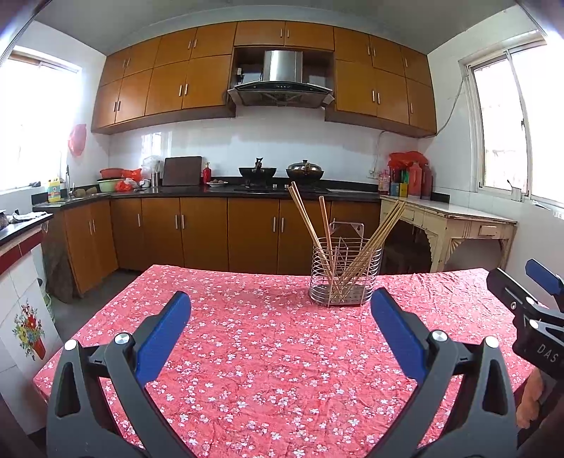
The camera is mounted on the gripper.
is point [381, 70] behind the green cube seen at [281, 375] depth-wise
Not in frame.
which one closer to camera, the cream side table or point [297, 213]?
The cream side table.
Find a red flowered tablecloth. Give the pixel, then the depth in metres.
[268, 352], 0.31 m
depth of point [457, 273]
Give it in metres.
~0.59 m.
Does point [333, 196] fall at a range of less than 4 m from the camera?
Yes.
